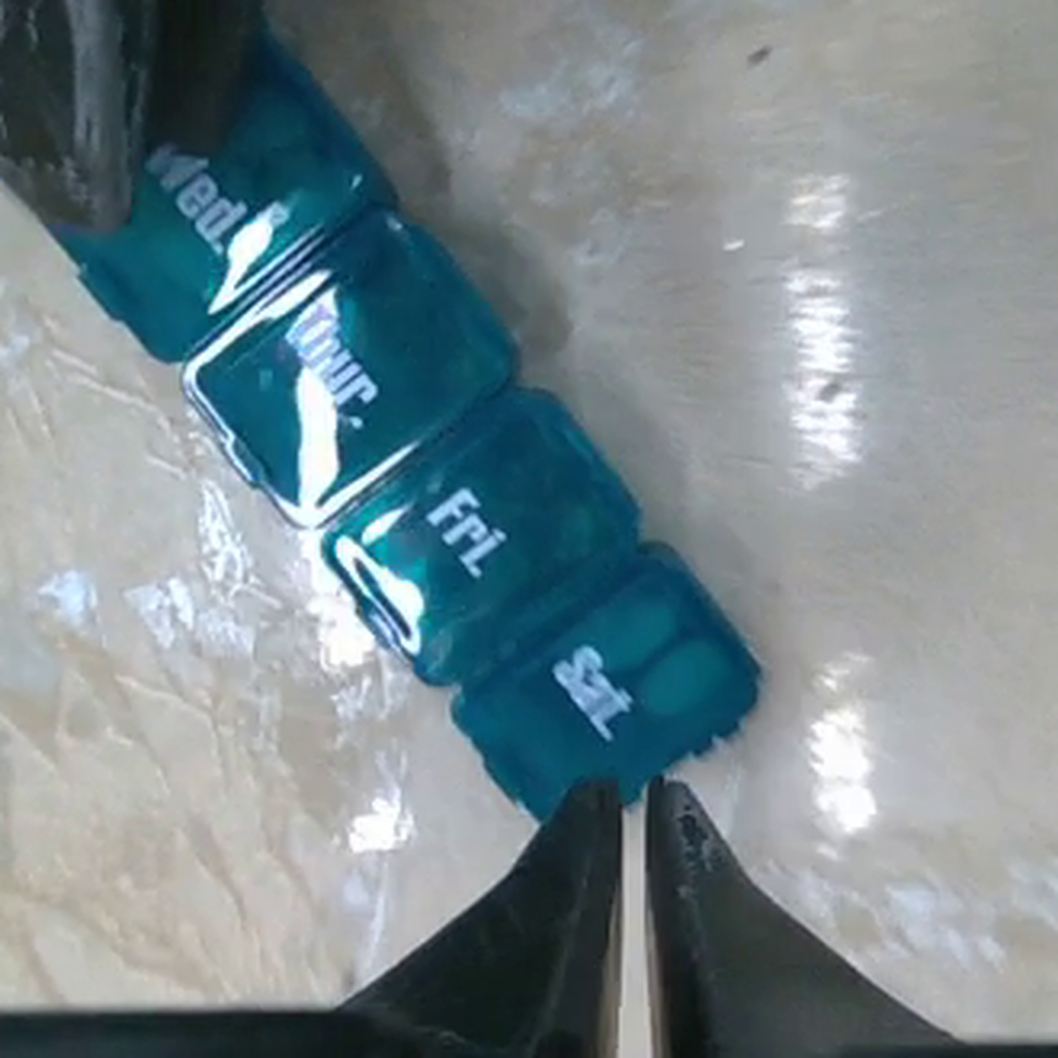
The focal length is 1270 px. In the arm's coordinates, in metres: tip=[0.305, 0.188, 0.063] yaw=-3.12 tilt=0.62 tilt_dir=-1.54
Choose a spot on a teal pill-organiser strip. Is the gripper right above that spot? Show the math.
Teal pill-organiser strip: pixel (351, 370)
Where the gripper would land: (635, 730)
Gap right in the image ≈ -0.037 m
Gap up in the image ≈ 0.049 m
Image right, in the arm's axes = (cos(yaw), sin(yaw)) = (cos(-3.12), sin(-3.12)) = (-1.000, -0.022)
Image up, in the arm's axes = (-sin(yaw), cos(yaw)) = (0.022, -1.000)
Move = gap right × image right + gap up × image up = -0.037 × (-1.000, -0.022) + 0.049 × (0.022, -1.000) = (0.038, -0.048) m
Goal = tip + move = (0.305, 0.188) + (0.038, -0.048) = (0.343, 0.140) m
Length of the move = √(0.038² + (-0.048)²) = 0.061 m
Lined up (within 0.02 m)? 0.061 ≥ 0.02, so no
